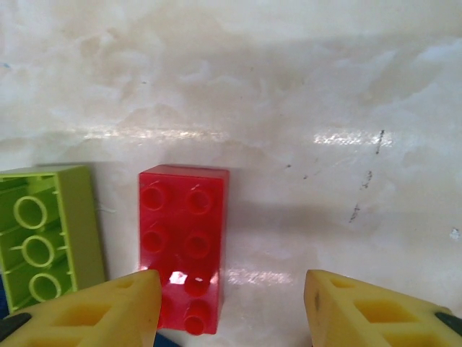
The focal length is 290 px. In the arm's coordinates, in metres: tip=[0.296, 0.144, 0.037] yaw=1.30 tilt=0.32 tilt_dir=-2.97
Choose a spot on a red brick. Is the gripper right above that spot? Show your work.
Red brick: at (184, 246)
Where the gripper would land: (242, 246)
Gap right in the picture: about -0.018 m
Gap up in the picture: about 0.009 m
Picture right, in the arm's axes = (cos(yaw), sin(yaw)) = (cos(1.30), sin(1.30)) = (0.267, 0.964)
Picture up, in the arm's axes = (-sin(yaw), cos(yaw)) = (-0.964, 0.267)
Move = gap right * picture right + gap up * picture up = -0.018 * (0.267, 0.964) + 0.009 * (-0.964, 0.267) = (-0.013, -0.015) m
New position = tip + move = (0.296, 0.144) + (-0.013, -0.015) = (0.283, 0.129) m
Length of the move = sqrt((-0.013)^2 + (-0.015)^2) = 0.01985 m
Lined up (within 0.02 m)? 0.01985 < 0.02, so yes
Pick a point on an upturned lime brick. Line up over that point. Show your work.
Upturned lime brick: at (43, 235)
Where the gripper would land: (242, 246)
Gap right in the picture: about -0.076 m
Gap up in the picture: about 0.009 m
Picture right, in the arm's axes = (cos(yaw), sin(yaw)) = (cos(1.30), sin(1.30)) = (0.267, 0.964)
Picture up, in the arm's axes = (-sin(yaw), cos(yaw)) = (-0.964, 0.267)
Move = gap right * picture right + gap up * picture up = -0.076 * (0.267, 0.964) + 0.009 * (-0.964, 0.267) = (-0.029, -0.071) m
New position = tip + move = (0.296, 0.144) + (-0.029, -0.071) = (0.267, 0.073) m
Length of the move = sqrt((-0.029)^2 + (-0.071)^2) = 0.077 m
Lined up already (within 0.02 m)? 0.077 >= 0.02, so no
